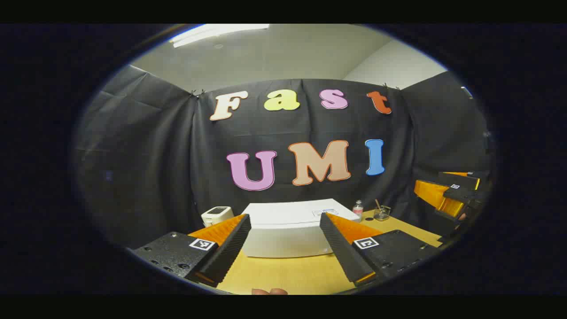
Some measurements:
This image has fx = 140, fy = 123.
Of the two, the surface at (278, 152) and the surface at (183, 235), which one is farther back?

the surface at (278, 152)

What's the camera's distance to the surface at (351, 180), in centimetres?

75.1 cm

What is the depth value of the surface at (393, 224), in centimetres?

43.3 cm

